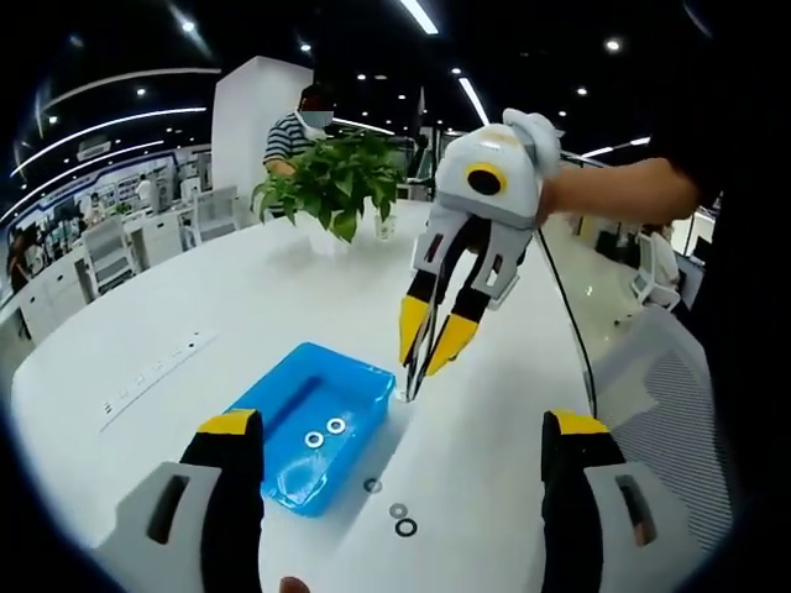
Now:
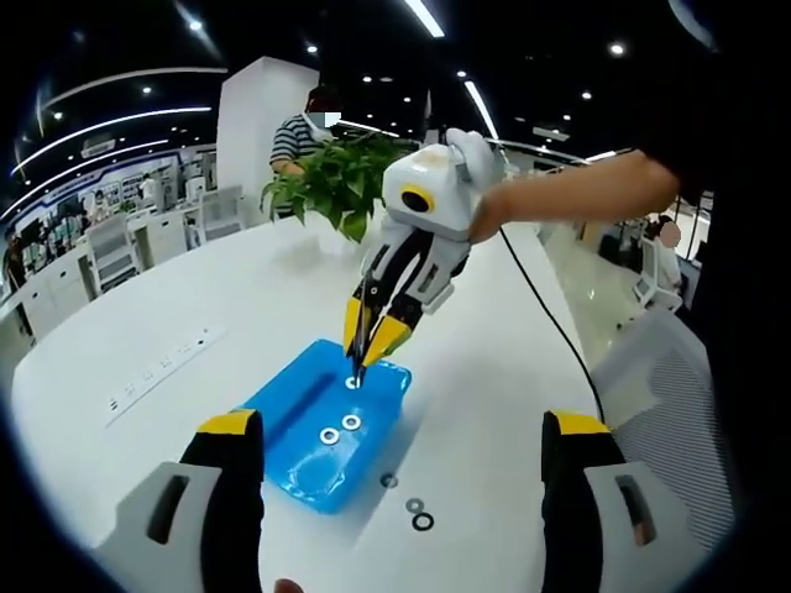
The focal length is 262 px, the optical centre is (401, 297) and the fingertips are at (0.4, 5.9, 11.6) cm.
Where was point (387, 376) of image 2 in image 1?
[371, 379]
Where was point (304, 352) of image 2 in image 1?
[289, 355]
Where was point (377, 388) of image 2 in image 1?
[362, 391]
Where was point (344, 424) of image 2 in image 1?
[328, 427]
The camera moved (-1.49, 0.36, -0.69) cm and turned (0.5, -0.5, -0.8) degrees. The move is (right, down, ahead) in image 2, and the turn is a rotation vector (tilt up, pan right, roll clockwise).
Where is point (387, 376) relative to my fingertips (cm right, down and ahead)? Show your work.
Same point in image 1: (371, 379)
Lens distortion: small
Corrected for the turn = (371, 379) rotated by (-0.5, 0.5, 0.8) degrees = (372, 381)
Disparity in x = 372 − 387 = -15 px
Pixels from centre = 372 − 401 = -29 px
Depth = (focal length × move right − pixels from centre × move ahead) ÷ disparity = (262 × (-1.49) − (-29) × (-0.69)) ÷ (-15) = (-390.38 − 20.01) ÷ (-15) = -410.39 ÷ (-15) = 27.4 cm
Right of the camera ≈ -1.5 cm
Down from the camera ≈ 8.4 cm
From the fingertips = (right, down, depth) − fingertips = (-1.5, 8.4, 27.4) − (0.4, 5.9, 11.6) = (-1.9, 2.5, 15.8) cm
Between the fingers? no
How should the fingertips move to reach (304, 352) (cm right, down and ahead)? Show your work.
Same point in image 1: (289, 355)
Lens distortion: too large to triangulate
Estimated depth ≈ 27.2 cm
Right of the camera ≈ -10.7 cm
Down from the camera ≈ 6.1 cm
From the fingertips = (right, down, depth) − fingertips = (-10.7, 6.1, 27.2) − (0.4, 5.9, 11.6) = (-11.1, 0.2, 15.6) cm
Between the fingers? no
